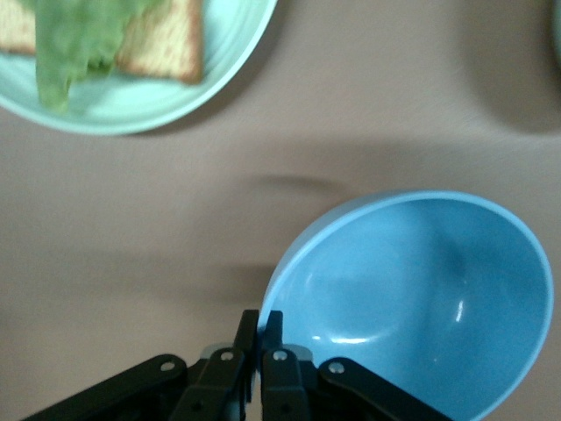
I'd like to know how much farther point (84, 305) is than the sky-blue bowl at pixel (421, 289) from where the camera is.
Point (84, 305) is farther by 5.6 cm.

